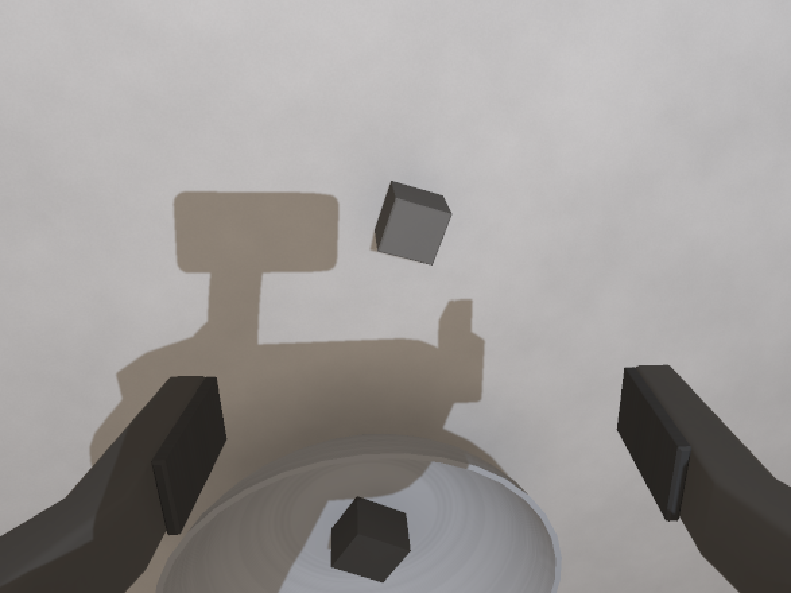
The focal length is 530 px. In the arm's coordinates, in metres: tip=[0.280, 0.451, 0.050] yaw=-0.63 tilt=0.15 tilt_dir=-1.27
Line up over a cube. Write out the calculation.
Cube: pixel (411, 223)
Where the gripper would land: (379, 185)
Offset right in the image ~ 0.011 m
Offset up in the image ~ -0.008 m
Image right, in the arm's axes = (cos(yaw), sin(yaw)) = (cos(-0.63), sin(-0.63)) = (0.808, -0.589)
Image up, in the arm's axes = (-sin(yaw), cos(yaw)) = (0.589, 0.808)
Move = offset right * image right + offset up * image up = 0.011 * (0.808, -0.589) + (-0.008) * (0.589, 0.808) = (0.004, -0.013) m
Target = tip + move = (0.280, 0.451) + (0.004, -0.013) = (0.284, 0.438) m
Length of the move = sqrt(0.004**2 + (-0.013)**2) = 0.014 m
Lined up before the move (within 0.02 m)? 0.014 < 0.02, so yes
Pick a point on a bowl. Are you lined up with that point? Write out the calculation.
Bowl: pixel (301, 512)
Where the gripper would land: (379, 185)
Offset right in the image ~ -0.052 m
Offset up in the image ~ -0.187 m
Image right, in the arm's axes = (cos(yaw), sin(yaw)) = (cos(-0.63), sin(-0.63)) = (0.808, -0.589)
Image up, in the arm's axes = (-sin(yaw), cos(yaw)) = (0.589, 0.808)
Move = offset right * image right + offset up * image up = -0.052 * (0.808, -0.589) + (-0.187) * (0.589, 0.808) = (-0.152, -0.120) m
Target = tip + move = (0.280, 0.451) + (-0.152, -0.120) = (0.128, 0.331) m
Length of the move = sqrt((-0.152)**2 + (-0.120)**2) = 0.194 m
Lined up (within 0.02 m)? 0.194 >= 0.02, so no
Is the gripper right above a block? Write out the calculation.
Block: pixel (369, 539)
Where the gripper would land: (379, 185)
Offset right in the image ~ -0.015 m
Offset up in the image ~ -0.184 m
Image right, in the arm's axes = (cos(yaw), sin(yaw)) = (cos(-0.63), sin(-0.63)) = (0.808, -0.589)
Image up, in the arm's axes = (-sin(yaw), cos(yaw)) = (0.589, 0.808)
Move = offset right * image right + offset up * image up = -0.015 * (0.808, -0.589) + (-0.184) * (0.589, 0.808) = (-0.120, -0.140) m
Target = tip + move = (0.280, 0.451) + (-0.120, -0.140) = (0.160, 0.311) m
Length of the move = sqrt((-0.120)**2 + (-0.140)**2) = 0.184 m
Lined up (within 0.02 m)? 0.184 >= 0.02, so no
